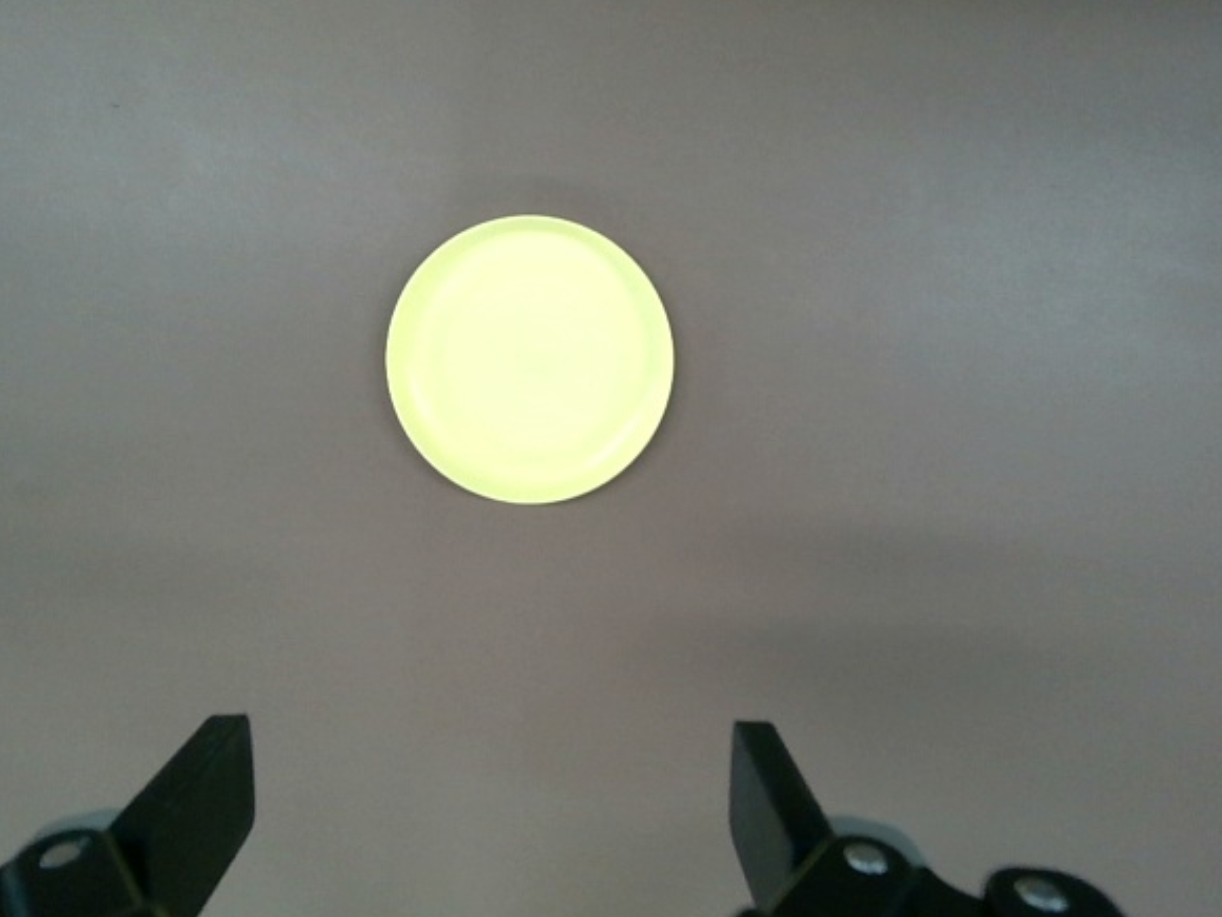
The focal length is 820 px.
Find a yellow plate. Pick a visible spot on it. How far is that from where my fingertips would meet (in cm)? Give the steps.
Where the fingertips would meet: pixel (500, 741), depth ≈ 16.4 cm
Yellow plate: pixel (528, 348), depth ≈ 53.5 cm
Ahead = object depth - fingertip depth = 53.5 - 16.4 = 37.1 cm
Right of the fingertips ≈ -0.6 cm
Down from the fingertips ≈ -12.3 cm
Distance = sqrt(ahead^2 + right^2 + down^2) = sqrt(37.1^2 + (-0.6)^2 + (-12.3)^2) = 39.1 cm
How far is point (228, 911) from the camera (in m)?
0.60
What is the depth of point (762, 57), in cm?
51.3
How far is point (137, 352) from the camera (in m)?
0.54
